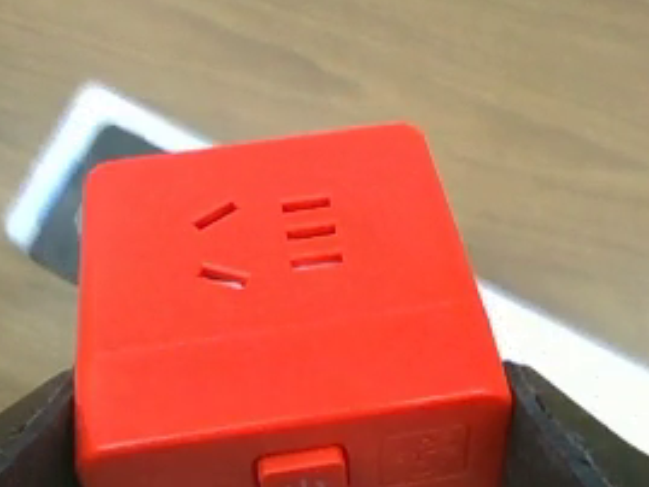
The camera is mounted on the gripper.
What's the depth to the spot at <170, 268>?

14.3cm

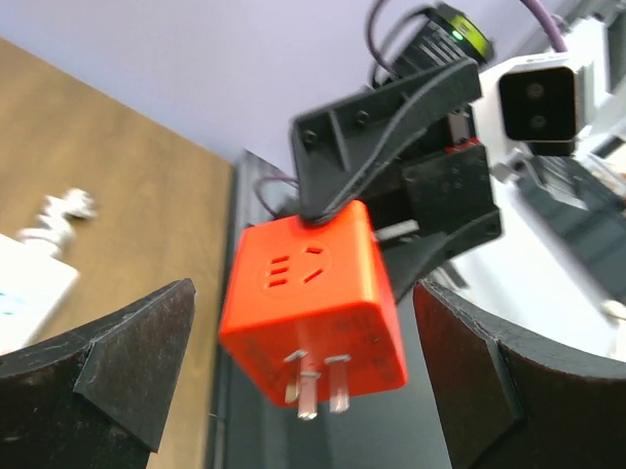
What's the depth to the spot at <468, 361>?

9.7cm

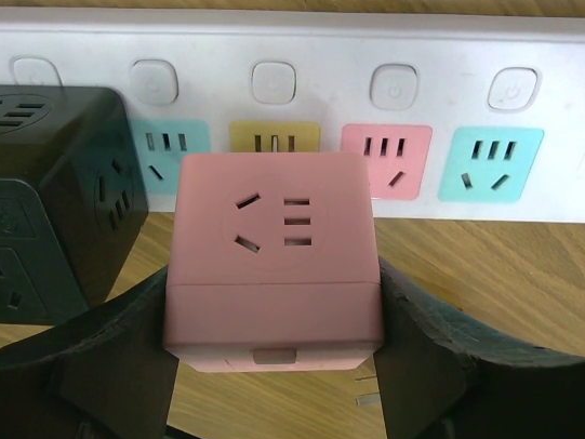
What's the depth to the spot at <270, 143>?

16.4cm

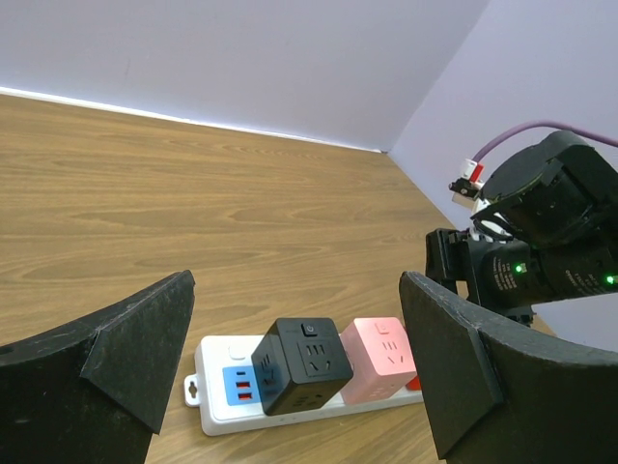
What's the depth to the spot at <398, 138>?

100.7cm

